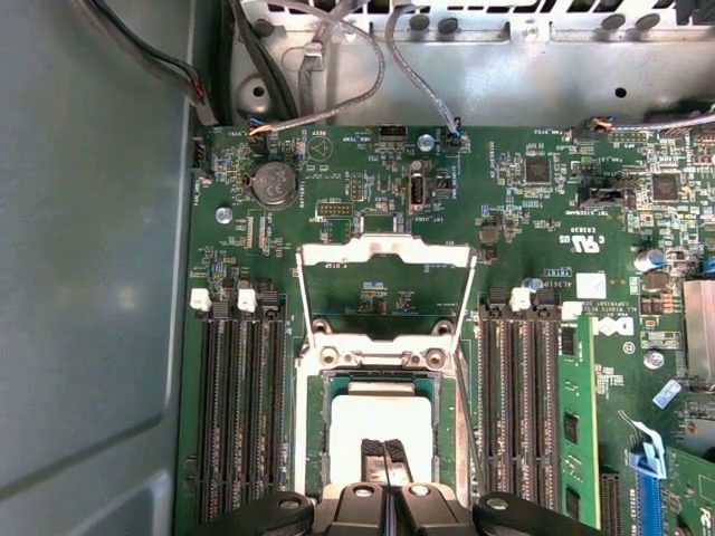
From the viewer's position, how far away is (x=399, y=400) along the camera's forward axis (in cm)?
18.8

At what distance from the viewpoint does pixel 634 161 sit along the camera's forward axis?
0.669 ft

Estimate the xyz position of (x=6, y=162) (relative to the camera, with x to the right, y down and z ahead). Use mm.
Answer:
(-86, -27, 107)

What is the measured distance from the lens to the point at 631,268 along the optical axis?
0.20 m

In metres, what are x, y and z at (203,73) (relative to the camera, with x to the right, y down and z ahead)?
(-0.077, -0.100, 0.219)

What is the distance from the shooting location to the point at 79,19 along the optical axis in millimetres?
133

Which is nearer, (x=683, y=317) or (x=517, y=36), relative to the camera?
(x=683, y=317)

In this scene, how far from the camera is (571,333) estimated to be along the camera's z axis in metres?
0.18

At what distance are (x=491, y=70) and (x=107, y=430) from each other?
0.23 meters

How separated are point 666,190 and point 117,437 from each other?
0.25m

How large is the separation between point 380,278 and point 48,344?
12.7 centimetres

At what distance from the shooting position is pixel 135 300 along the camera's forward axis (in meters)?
0.17

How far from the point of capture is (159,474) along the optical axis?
0.611ft

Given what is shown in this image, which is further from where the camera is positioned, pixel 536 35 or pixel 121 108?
pixel 536 35

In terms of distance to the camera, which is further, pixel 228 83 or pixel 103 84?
pixel 228 83

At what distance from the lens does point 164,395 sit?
191mm

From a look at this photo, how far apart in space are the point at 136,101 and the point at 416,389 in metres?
0.16

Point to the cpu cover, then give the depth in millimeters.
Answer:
[385, 249], 146 millimeters

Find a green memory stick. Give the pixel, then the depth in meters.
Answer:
[573,423], 0.174 meters
